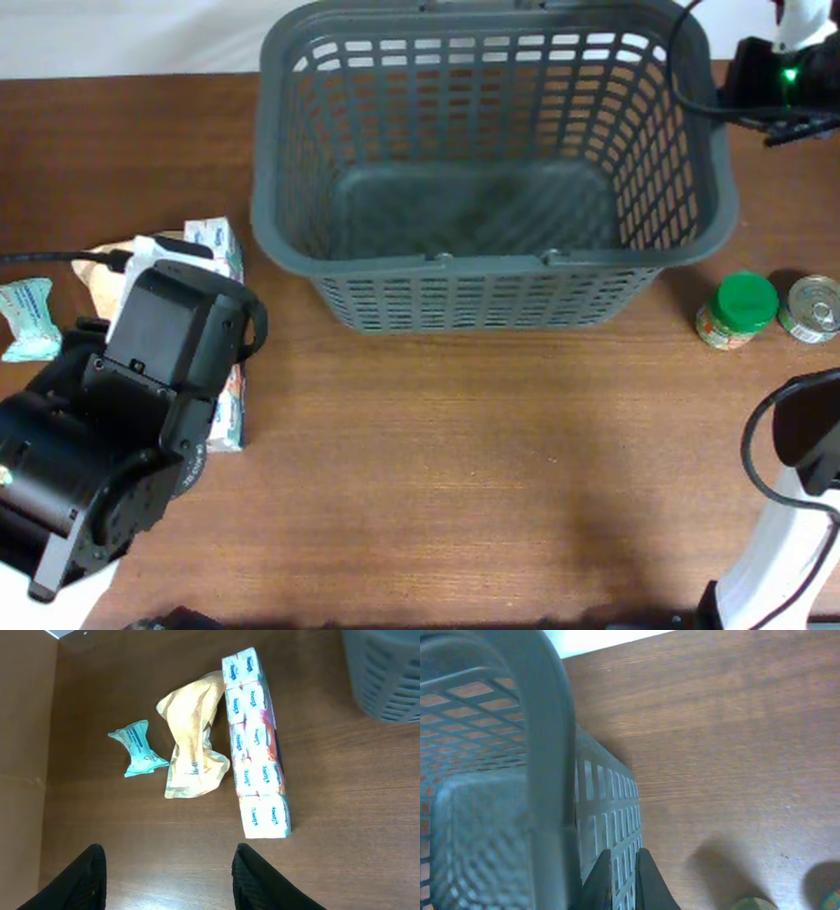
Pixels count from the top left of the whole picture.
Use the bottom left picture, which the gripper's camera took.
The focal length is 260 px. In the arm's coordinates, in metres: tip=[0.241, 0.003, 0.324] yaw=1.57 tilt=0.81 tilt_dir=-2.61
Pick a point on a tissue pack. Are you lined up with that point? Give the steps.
Tissue pack: at (256, 740)
Spot straight below the gripper: (278, 833)
Offset right in the picture ≈ -0.020 m
Offset up in the picture ≈ 0.123 m
Picture right, in the arm's axes = (cos(yaw), sin(yaw)) = (cos(1.57), sin(1.57)) = (0.001, 1.000)
Picture up, in the arm's axes = (-sin(yaw), cos(yaw)) = (-1.000, 0.001)
Move = offset right × picture right + offset up × picture up = -0.020 × (0.001, 1.000) + 0.123 × (-1.000, 0.001) = (-0.123, -0.020) m
Goal = tip + move = (0.241, 0.003) + (-0.123, -0.020) = (0.118, -0.017) m
Distance to move = √((-0.123)² + (-0.020)²) = 0.125 m
Lined up (within 0.02 m)? 0.125 ≥ 0.02, so no
